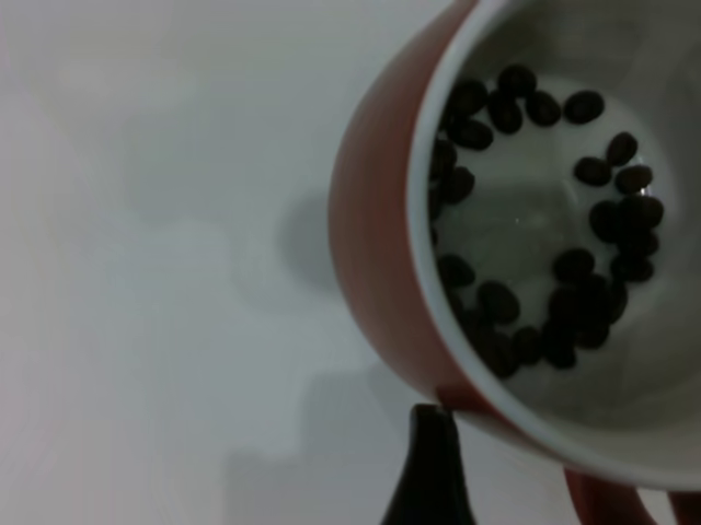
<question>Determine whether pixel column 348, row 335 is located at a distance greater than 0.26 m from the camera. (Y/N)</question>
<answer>N</answer>
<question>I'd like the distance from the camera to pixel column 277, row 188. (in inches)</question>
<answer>6.9 in</answer>
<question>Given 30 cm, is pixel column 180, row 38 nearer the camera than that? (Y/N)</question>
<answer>Y</answer>
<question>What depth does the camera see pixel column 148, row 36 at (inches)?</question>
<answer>6.7 in</answer>
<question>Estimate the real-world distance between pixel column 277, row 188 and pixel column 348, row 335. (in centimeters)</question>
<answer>4.3 cm</answer>
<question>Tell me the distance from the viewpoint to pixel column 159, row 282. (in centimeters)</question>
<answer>17.4 cm</answer>
